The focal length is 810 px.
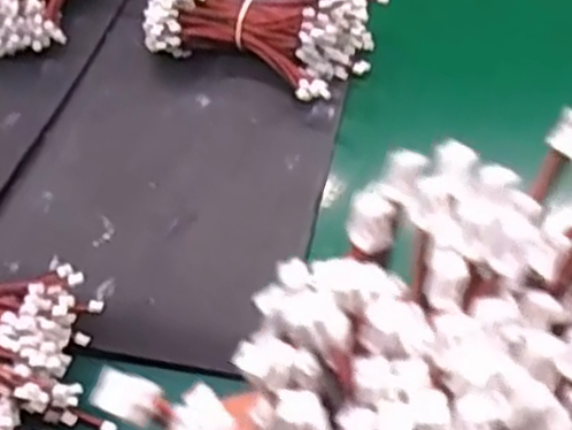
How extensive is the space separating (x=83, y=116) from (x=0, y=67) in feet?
0.279

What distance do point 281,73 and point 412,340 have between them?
472 millimetres

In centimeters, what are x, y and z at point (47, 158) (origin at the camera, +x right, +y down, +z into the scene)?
(-15.7, -3.7, 54.3)

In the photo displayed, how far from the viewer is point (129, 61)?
0.613 meters

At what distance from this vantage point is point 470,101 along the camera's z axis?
39.35 inches

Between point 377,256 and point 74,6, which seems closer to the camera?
point 377,256

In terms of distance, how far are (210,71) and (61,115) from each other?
0.111 meters

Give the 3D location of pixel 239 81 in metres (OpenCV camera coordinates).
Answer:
(-0.034, -0.097, 0.594)

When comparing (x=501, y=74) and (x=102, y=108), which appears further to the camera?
(x=501, y=74)

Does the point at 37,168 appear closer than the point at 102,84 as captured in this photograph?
Yes

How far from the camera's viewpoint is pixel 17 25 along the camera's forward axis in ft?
1.939

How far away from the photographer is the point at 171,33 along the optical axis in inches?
23.16

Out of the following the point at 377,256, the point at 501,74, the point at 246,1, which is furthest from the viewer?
the point at 501,74

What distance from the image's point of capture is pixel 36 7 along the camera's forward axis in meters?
0.593

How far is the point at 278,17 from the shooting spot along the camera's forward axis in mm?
582

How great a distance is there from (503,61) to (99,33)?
544 mm

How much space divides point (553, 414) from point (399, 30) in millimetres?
878

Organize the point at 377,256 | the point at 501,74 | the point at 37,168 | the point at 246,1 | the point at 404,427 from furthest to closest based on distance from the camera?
the point at 501,74
the point at 246,1
the point at 37,168
the point at 377,256
the point at 404,427

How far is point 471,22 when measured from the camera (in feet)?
3.146

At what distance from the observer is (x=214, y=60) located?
1.999 ft

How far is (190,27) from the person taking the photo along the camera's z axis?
59.1cm

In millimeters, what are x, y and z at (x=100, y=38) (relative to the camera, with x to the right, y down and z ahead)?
(-141, -134, 628)

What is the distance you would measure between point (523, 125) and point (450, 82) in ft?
0.371
